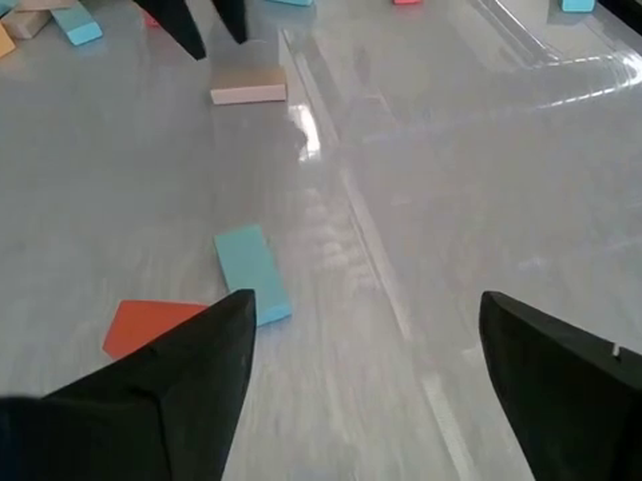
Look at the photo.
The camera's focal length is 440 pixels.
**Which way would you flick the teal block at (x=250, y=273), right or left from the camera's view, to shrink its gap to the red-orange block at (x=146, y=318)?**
Left.

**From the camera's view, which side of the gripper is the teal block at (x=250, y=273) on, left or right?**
Left.

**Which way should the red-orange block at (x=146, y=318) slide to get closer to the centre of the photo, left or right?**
Right.

